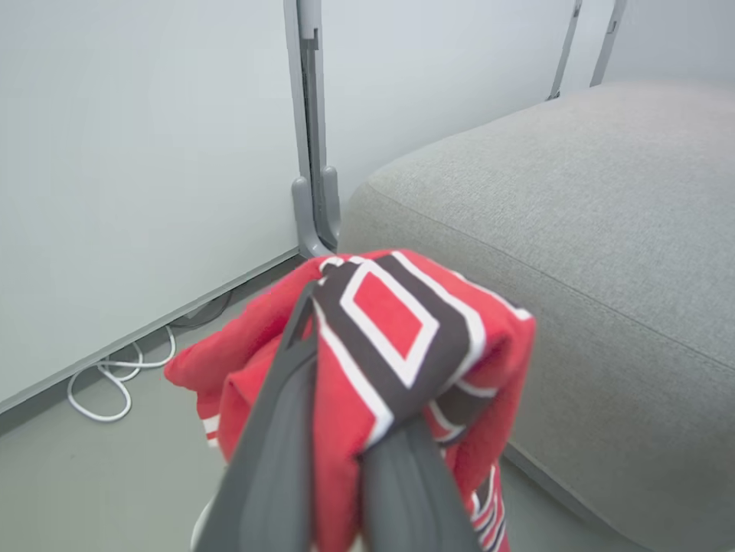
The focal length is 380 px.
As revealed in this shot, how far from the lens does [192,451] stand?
1.833ft

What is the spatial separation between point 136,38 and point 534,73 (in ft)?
3.97

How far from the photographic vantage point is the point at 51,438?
56.4 centimetres

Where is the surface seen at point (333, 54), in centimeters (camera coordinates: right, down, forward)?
(-6.2, -41.1, 67.1)

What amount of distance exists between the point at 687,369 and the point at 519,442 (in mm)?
200

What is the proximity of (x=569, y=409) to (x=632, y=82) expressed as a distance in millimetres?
879

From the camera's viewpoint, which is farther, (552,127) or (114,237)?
(552,127)

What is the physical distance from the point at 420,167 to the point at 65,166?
477 mm

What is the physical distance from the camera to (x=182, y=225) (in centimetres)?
61.6

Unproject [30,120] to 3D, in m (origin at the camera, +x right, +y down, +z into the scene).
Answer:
(-0.409, -0.188, 0.409)

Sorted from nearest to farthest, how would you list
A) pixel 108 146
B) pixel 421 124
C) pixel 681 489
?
pixel 681 489
pixel 108 146
pixel 421 124

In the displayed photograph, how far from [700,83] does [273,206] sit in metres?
1.03

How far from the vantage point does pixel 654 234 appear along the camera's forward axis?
36.6 cm

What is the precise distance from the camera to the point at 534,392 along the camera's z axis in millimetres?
387

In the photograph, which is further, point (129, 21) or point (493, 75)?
point (493, 75)

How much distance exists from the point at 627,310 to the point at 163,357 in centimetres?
72.0

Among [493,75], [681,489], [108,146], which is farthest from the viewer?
[493,75]

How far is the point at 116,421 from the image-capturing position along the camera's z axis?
59.1cm

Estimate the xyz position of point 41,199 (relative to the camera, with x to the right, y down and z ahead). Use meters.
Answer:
(-0.430, -0.100, 0.453)

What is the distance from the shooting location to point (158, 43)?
46.8cm

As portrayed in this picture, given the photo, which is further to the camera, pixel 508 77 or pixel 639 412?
pixel 508 77

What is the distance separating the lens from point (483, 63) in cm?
100.6

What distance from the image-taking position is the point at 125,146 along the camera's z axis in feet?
1.63
